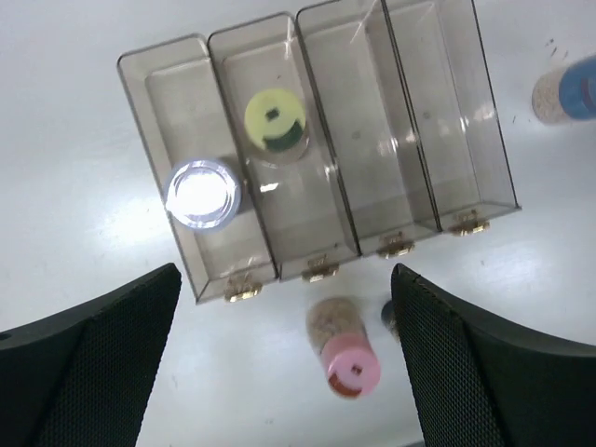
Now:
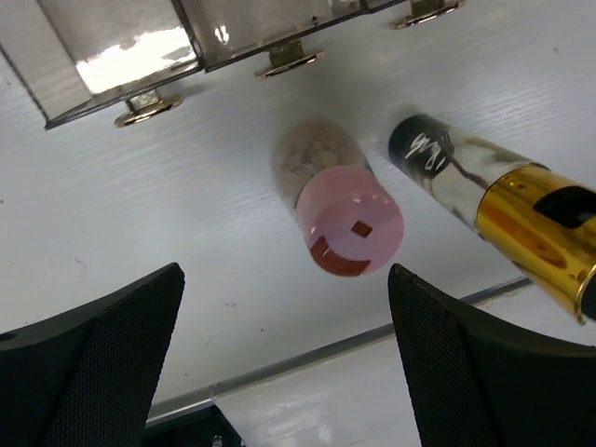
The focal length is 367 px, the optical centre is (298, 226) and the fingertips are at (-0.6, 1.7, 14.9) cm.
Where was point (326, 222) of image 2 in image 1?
[338, 363]
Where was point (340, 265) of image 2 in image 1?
[344, 391]
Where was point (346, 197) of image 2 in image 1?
[350, 350]
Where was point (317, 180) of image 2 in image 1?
[335, 338]
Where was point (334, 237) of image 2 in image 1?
[342, 373]
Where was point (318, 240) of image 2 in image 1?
[332, 375]
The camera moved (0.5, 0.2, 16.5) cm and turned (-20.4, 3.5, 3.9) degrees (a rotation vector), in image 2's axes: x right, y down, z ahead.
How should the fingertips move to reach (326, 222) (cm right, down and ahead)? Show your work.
Same point in image 1: (338, 363)
Lens distortion: small
Corrected for the turn = (338, 363) rotated by (20.4, -3.5, -3.9) degrees = (318, 224)
Shift in x = 318 - 326 = -8 px, too small to triangulate
Estimated depth: about 16.6 cm
Right of the camera = (x - centre x) * depth / focal length = (326 - 298) * 16.6 / 367 = 1.3 cm
Down from the camera = (y - centre y) * depth / focal length = (222 - 226) * 16.6 / 367 = -0.2 cm
From the fingertips = (right, down, depth) - fingertips = (1.3, -0.2, 16.6) - (-0.6, 1.7, 14.9) = (1.9, -1.9, 1.7) cm
Between the fingers? no
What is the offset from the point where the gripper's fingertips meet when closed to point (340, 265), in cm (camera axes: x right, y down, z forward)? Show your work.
Same point in image 1: (344, 391)
Lens distortion: small
Corrected for the turn = (344, 391) rotated by (20.4, -3.5, -3.9) degrees = (324, 248)
Shift in y = 248 - 265 = -17 px
Pixels from centre = 248 - 226 = 22 px
Depth = (focal length * move down - pixels from centre * move ahead) / shift = (367 * 0.2 - 22 * 16.5) / (-17) = (73.4 - 363) / (-17) = -289.6 / (-17) = 17.0 cm
Right of the camera = (x - centre x) * depth / focal length = (340 - 298) * 17.0 / 367 = 1.9 cm
Down from the camera = (y - centre y) * depth / focal length = (265 - 226) * 17.0 / 367 = 1.8 cm
From the fingertips = (right, down, depth) - fingertips = (1.9, 1.8, 17.0) - (-0.6, 1.7, 14.9) = (2.5, 0.1, 2.1) cm
Between the fingers? maybe
